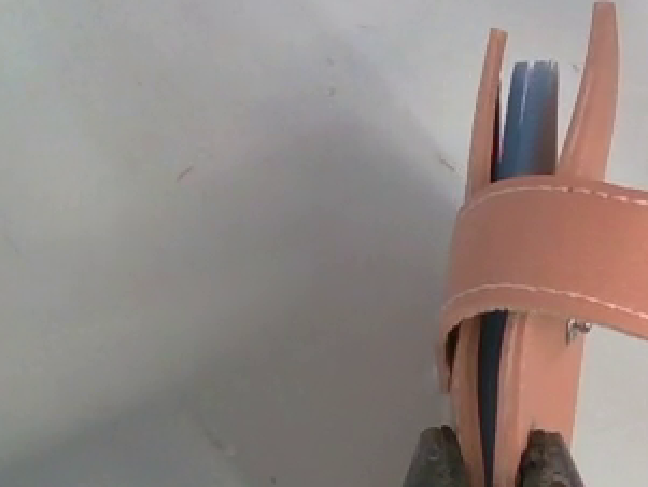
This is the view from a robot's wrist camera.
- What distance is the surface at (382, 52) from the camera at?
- 24.9 centimetres.
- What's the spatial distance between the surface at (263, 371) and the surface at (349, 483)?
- 2.8 centimetres.
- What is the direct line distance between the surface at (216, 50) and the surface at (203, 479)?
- 9.9 centimetres.
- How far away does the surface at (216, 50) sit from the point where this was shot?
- 22.2 centimetres.
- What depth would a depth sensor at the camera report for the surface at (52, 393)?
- 16.9 centimetres.
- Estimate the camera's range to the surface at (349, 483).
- 18.5 centimetres.
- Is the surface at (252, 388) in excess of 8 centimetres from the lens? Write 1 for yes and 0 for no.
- 1
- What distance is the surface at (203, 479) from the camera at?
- 17.3 centimetres.
